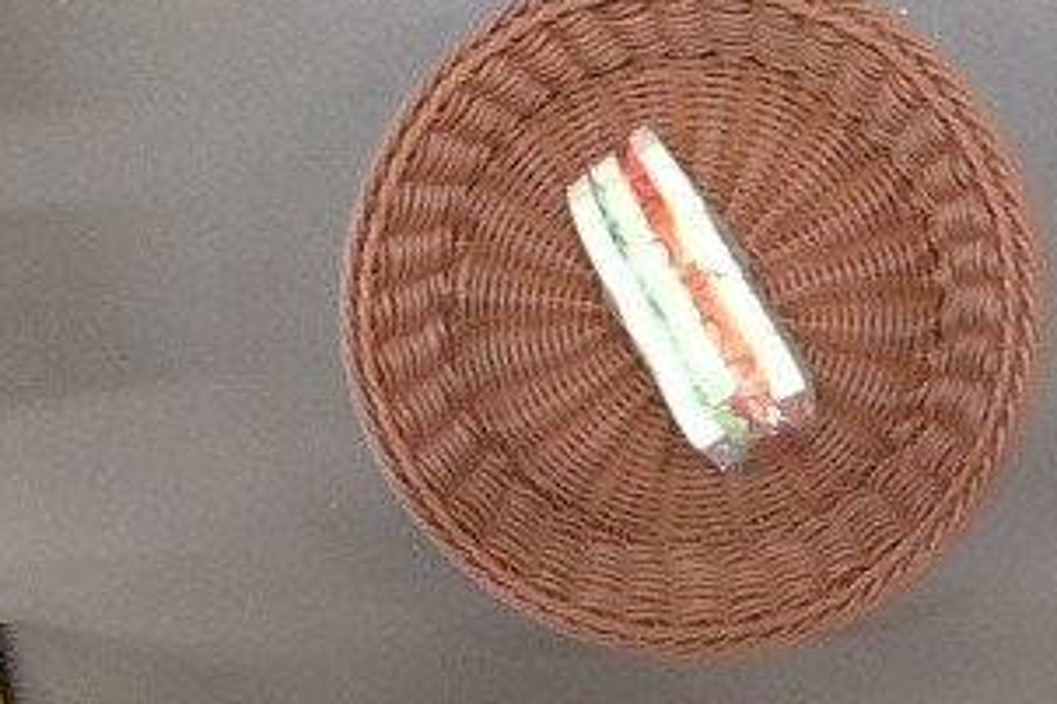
If a slot were just wide enough for the basket at (446, 446) to pass through, could the sandwich pass through it too? -> Yes
If your backpack had only a little room left, which would be harder to squeeze in: the sandwich or the basket at (446, 446)? -> The basket
